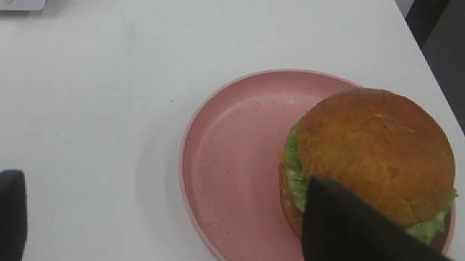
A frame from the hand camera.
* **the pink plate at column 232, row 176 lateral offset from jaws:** Right by 55 mm.
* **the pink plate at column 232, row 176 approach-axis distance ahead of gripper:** 235 mm.
